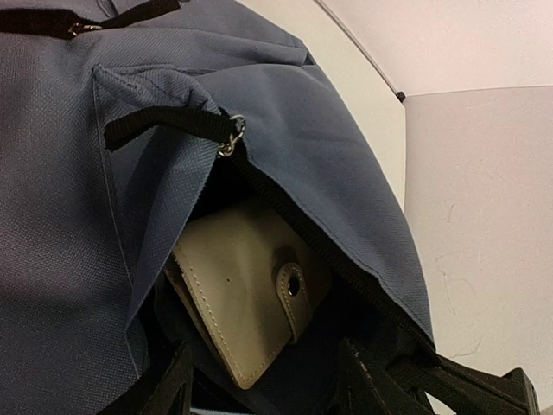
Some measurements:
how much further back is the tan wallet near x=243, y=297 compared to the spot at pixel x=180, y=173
The tan wallet near x=243, y=297 is 2.5 centimetres farther back.
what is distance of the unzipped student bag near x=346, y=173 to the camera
13.6 centimetres or so.
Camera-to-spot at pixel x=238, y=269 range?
It's about 11.9 centimetres away.
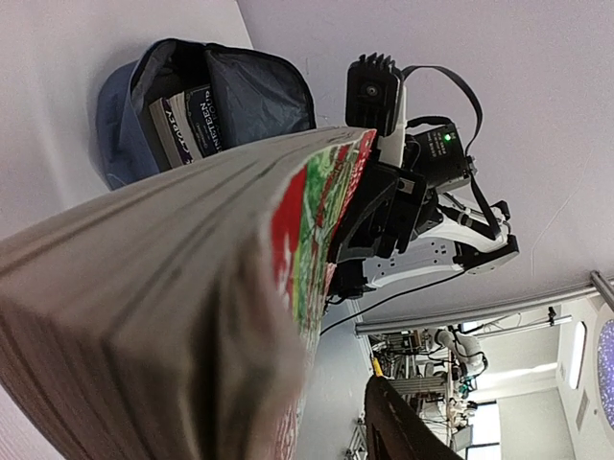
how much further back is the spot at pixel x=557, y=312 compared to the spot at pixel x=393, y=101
The spot at pixel x=557, y=312 is 198.7 centimetres farther back.
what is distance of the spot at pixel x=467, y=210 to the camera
42.4 centimetres or so.
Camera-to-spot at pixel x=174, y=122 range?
It's about 41.6 centimetres away.
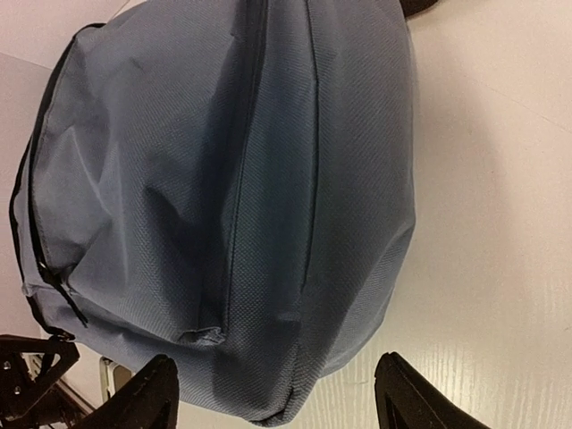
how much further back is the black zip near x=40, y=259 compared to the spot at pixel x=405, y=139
The black zip near x=40, y=259 is 4.2 centimetres farther back.
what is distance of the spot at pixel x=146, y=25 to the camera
14.9 centimetres or so.
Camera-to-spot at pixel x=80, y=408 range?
It's about 36.9 centimetres away.
